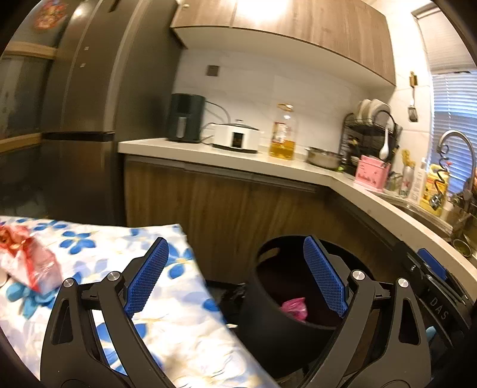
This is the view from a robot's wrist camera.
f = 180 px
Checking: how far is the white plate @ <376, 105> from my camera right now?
30.2 inches.

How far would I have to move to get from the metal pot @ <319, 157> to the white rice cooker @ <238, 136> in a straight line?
20.6 inches.

